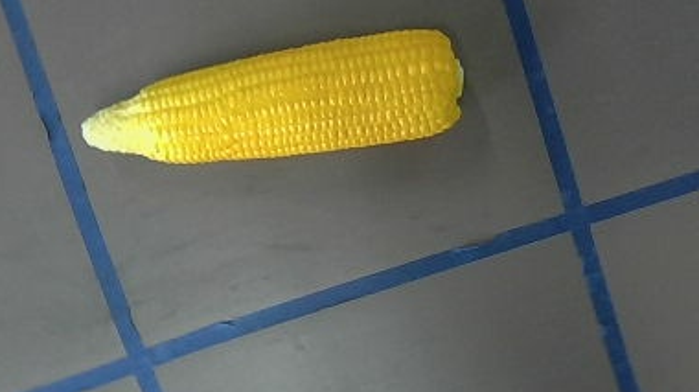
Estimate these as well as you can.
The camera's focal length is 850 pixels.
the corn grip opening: 1.9 inches
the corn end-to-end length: 7.1 inches
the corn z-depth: 15.1 inches
